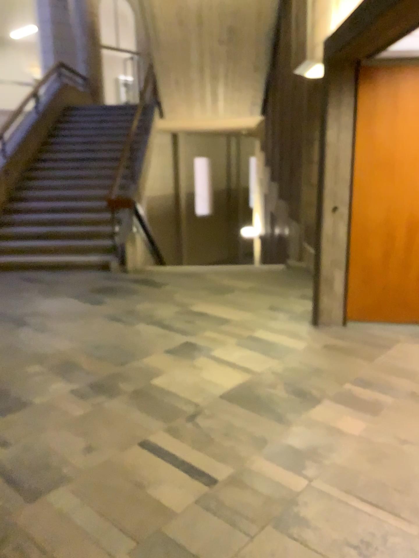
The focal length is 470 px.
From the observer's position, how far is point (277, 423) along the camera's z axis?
2527 millimetres

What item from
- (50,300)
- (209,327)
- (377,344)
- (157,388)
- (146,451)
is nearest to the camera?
(146,451)

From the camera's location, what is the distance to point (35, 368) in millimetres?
3238

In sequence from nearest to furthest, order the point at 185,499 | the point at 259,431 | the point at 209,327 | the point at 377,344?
the point at 185,499 → the point at 259,431 → the point at 377,344 → the point at 209,327

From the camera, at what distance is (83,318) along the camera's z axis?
423 centimetres

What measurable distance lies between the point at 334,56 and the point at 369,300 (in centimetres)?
189

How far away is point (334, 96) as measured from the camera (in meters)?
3.56

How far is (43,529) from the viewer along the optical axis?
182 cm

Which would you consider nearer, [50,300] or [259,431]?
[259,431]

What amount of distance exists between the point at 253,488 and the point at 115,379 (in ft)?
4.27

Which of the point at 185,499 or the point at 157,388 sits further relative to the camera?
the point at 157,388

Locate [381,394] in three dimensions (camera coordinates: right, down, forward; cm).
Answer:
(103, 72, 281)

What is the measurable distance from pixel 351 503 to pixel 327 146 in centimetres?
260

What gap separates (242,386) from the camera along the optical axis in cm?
294

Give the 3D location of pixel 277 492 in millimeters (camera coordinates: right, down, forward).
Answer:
(290, 932, 2010)

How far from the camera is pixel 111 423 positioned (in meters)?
2.55

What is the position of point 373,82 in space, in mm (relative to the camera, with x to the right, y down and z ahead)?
(1215, -1405, 3504)

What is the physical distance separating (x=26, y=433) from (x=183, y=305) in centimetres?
234

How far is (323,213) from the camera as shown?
380cm

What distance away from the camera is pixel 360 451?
2.27 m

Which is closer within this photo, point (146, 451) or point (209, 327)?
point (146, 451)

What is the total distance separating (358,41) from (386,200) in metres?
1.25

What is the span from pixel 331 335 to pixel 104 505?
92.3 inches
